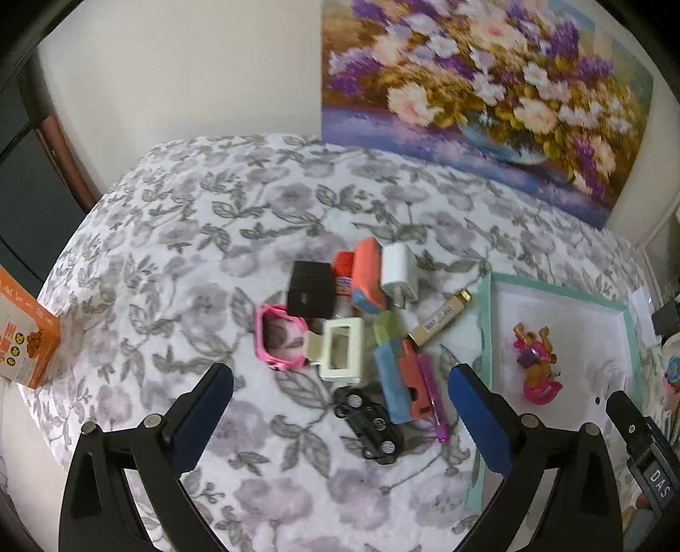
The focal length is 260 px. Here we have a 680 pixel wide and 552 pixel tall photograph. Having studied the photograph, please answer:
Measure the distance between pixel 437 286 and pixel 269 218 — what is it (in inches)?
8.71

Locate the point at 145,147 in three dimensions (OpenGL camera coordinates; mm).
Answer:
(-591, 440, -542)

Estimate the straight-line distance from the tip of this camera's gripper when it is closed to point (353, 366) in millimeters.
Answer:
71

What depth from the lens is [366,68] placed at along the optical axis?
11.50 inches

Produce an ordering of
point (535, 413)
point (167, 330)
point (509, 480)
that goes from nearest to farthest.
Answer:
point (509, 480), point (535, 413), point (167, 330)

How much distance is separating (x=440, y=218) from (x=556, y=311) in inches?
7.74

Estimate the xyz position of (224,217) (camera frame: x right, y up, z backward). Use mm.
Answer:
(-158, 103, -327)

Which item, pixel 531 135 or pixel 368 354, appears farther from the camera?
pixel 531 135

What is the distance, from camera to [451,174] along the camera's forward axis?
0.368 metres

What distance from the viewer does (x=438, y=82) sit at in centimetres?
27.7

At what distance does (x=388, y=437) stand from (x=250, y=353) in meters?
0.145

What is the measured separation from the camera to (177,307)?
0.257 meters

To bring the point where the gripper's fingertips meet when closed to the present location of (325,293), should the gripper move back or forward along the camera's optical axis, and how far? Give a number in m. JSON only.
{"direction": "forward", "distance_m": 0.091}

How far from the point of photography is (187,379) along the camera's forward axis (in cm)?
21.7

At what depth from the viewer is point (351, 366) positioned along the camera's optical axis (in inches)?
7.78

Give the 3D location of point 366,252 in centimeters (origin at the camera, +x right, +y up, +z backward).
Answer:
(2.6, 3.8, -24.7)

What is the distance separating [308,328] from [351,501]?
165 mm

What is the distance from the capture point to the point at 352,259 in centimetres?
26.2

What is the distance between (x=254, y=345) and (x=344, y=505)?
169mm

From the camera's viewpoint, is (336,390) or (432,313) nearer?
(336,390)

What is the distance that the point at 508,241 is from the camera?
0.965 feet

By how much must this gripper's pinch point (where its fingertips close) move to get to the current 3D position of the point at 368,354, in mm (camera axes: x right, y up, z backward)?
(25, -17, -80)

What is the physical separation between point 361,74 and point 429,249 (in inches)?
11.83

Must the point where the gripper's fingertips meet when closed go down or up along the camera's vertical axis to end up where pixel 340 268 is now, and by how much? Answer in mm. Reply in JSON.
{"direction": "up", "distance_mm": 57}

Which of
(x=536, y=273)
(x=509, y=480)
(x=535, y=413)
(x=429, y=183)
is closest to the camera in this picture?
(x=509, y=480)

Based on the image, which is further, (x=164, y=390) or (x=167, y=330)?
(x=167, y=330)

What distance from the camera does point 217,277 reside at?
0.273m
